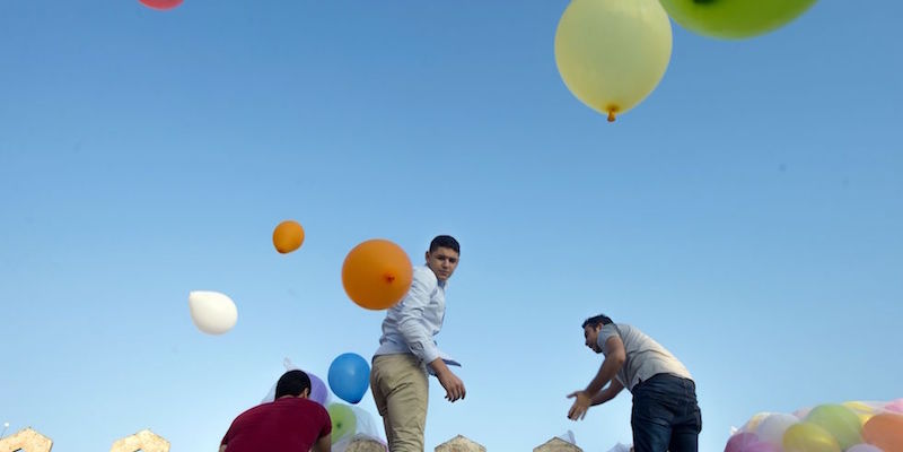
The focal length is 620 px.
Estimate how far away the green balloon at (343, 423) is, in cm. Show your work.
Endpoints: (336, 402), (336, 442)
Physical size ~ 29.8 cm
Size in pixels = 442 - 402 = 40 px
Depth = focal length * physical size / size in pixels = 620 * 29.8 / 40 = 461.9 cm
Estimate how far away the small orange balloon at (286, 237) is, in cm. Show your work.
Endpoints: (288, 220), (288, 254)
Physical size ~ 27.4 cm
Size in pixels = 254 - 220 = 34 px
Depth = focal length * physical size / size in pixels = 620 * 27.4 / 34 = 499.6 cm
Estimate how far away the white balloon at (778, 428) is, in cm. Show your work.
Endpoints: (786, 413), (765, 441)
Physical size ~ 21.8 cm
Size in pixels = sqrt((786 - 765)**2 + (441 - 413)**2) = 35 px
Depth = focal length * physical size / size in pixels = 620 * 21.8 / 35 = 386.2 cm
